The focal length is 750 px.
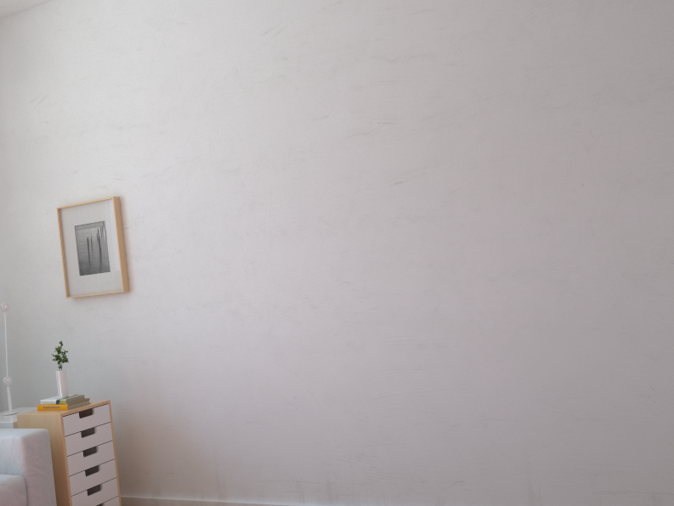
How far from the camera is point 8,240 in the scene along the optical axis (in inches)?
177

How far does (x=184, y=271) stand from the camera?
3.94 metres

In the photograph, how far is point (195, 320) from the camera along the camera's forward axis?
3.92m

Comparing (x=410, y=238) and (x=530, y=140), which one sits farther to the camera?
(x=410, y=238)

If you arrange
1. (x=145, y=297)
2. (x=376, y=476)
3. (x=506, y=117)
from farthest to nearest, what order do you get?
1. (x=145, y=297)
2. (x=376, y=476)
3. (x=506, y=117)

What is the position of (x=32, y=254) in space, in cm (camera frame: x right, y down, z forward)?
(-181, 1, 441)

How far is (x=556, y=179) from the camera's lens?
3129mm

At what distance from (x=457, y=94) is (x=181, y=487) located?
2.46 meters

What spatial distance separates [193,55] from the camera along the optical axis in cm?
388

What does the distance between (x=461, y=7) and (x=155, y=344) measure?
2.30 meters

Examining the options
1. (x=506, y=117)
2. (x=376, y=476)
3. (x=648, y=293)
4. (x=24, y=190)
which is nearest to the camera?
(x=648, y=293)

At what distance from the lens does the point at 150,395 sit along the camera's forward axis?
4057 millimetres

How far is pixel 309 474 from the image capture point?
12.0 feet

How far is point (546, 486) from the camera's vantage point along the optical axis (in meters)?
3.17

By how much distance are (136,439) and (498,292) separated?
217 centimetres

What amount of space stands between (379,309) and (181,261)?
114 cm

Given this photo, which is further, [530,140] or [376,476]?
[376,476]

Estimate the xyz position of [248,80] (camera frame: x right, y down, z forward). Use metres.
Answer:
(-0.44, -0.86, 3.74)

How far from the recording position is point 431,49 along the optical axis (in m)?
3.34

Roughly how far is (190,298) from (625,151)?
2.20 m

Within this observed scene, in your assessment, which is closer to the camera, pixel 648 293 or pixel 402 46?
pixel 648 293

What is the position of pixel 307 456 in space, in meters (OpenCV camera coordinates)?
(-0.15, 0.99, 3.65)

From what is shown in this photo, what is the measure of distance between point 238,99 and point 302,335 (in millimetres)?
1217
